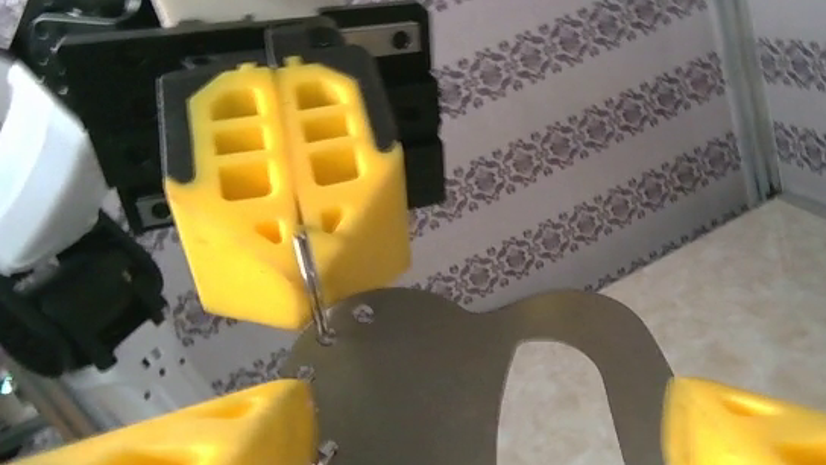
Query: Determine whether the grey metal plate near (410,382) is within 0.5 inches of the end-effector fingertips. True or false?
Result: false
